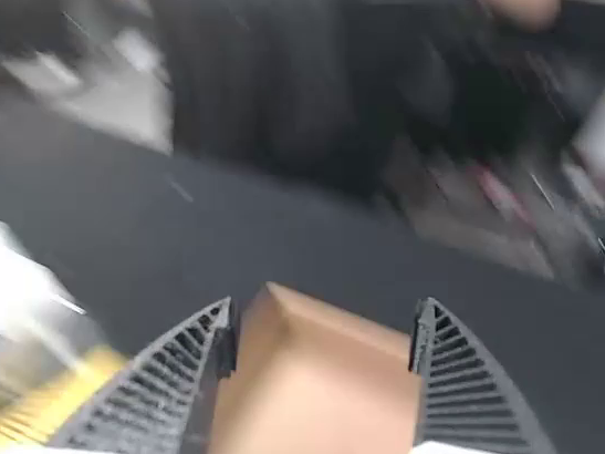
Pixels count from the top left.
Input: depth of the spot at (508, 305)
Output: That's 0.444 meters.
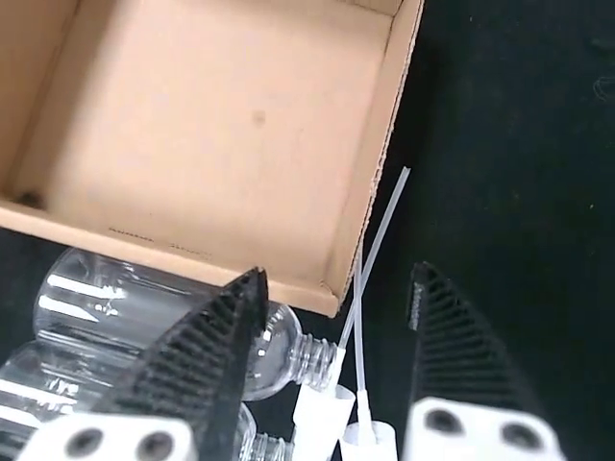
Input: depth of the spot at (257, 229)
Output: That's 0.199 meters.
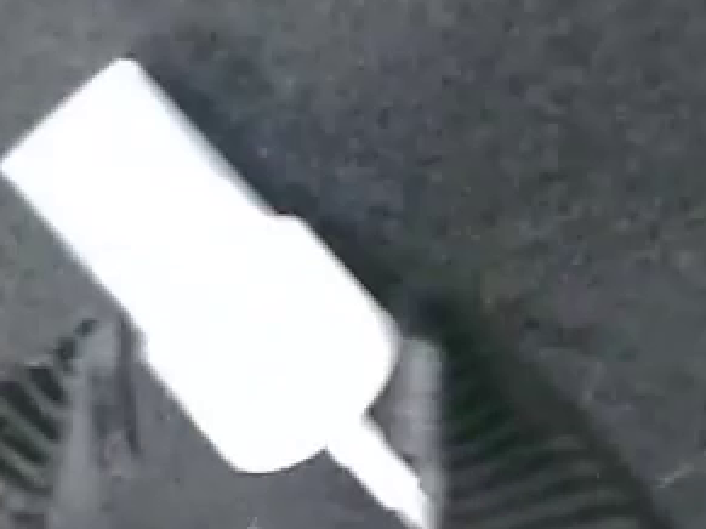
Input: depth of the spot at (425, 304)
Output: That's 0.130 meters.
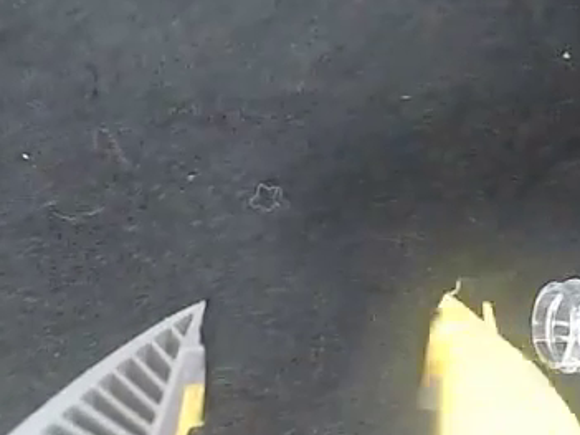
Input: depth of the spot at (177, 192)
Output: That's 0.153 meters.
